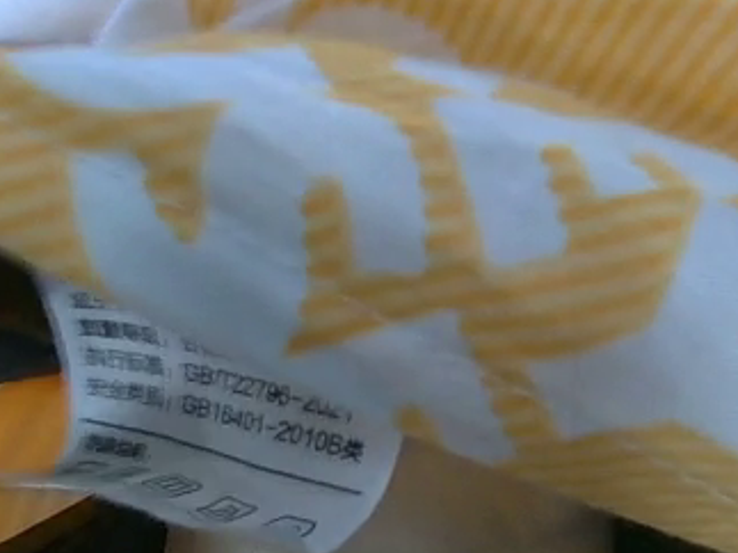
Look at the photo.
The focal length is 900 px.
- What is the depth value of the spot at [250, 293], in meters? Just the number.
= 0.089
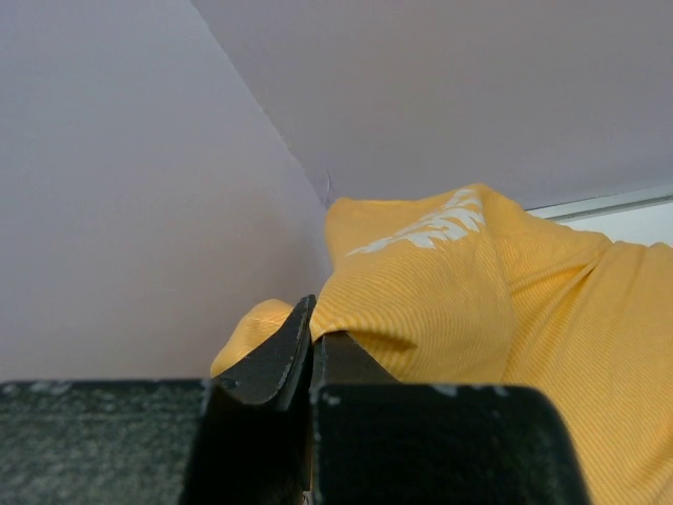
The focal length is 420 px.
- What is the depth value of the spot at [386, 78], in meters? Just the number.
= 0.484
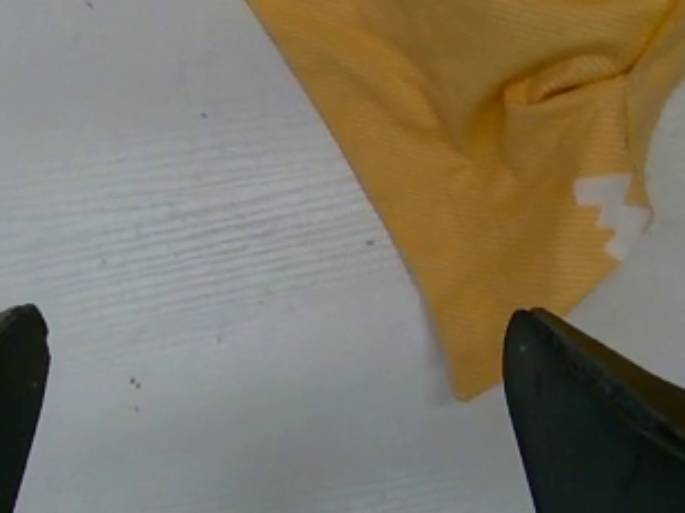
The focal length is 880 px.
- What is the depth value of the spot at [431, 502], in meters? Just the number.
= 0.359
